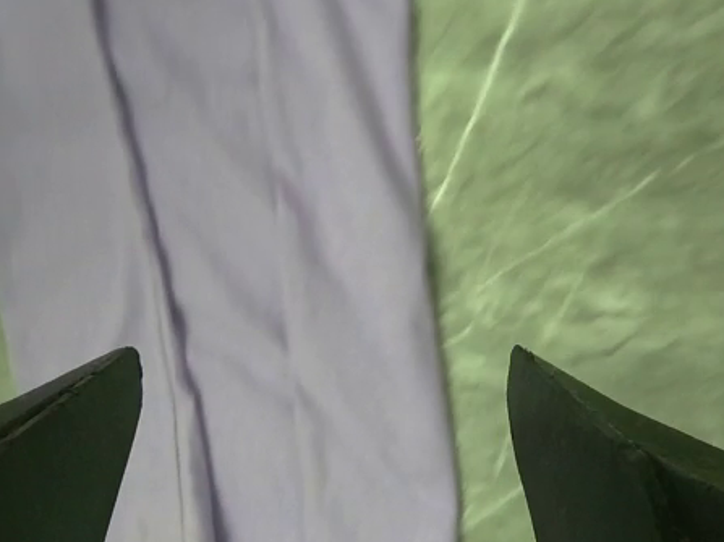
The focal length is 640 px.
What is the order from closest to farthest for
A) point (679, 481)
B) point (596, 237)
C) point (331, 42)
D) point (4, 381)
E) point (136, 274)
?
point (679, 481), point (596, 237), point (331, 42), point (136, 274), point (4, 381)

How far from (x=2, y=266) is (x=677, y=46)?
376mm

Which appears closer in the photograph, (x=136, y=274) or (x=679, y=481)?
(x=679, y=481)

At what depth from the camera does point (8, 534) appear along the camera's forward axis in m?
0.089

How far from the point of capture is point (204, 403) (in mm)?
350

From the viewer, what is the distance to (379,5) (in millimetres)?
305

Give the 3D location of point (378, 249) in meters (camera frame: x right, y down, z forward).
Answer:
(0.008, -0.010, 0.315)

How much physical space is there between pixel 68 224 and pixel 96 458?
0.274 metres

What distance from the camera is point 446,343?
314 mm

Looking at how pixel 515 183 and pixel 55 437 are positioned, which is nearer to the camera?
pixel 55 437

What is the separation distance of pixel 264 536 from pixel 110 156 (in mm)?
228

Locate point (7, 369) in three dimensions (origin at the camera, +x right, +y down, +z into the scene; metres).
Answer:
(-0.222, 0.062, 0.387)

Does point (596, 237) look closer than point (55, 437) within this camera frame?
No

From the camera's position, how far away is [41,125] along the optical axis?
0.361m

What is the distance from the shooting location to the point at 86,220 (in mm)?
357

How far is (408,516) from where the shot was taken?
321mm

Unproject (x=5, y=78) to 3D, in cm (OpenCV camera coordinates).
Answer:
(-20.8, -11.3, 36.6)

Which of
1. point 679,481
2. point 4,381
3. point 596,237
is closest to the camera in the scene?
point 679,481

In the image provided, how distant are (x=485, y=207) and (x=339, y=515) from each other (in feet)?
0.580

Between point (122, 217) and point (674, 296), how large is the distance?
0.928ft

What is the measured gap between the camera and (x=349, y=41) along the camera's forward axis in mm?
311

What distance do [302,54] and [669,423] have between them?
24.7 cm

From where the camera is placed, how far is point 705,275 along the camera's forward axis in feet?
0.923
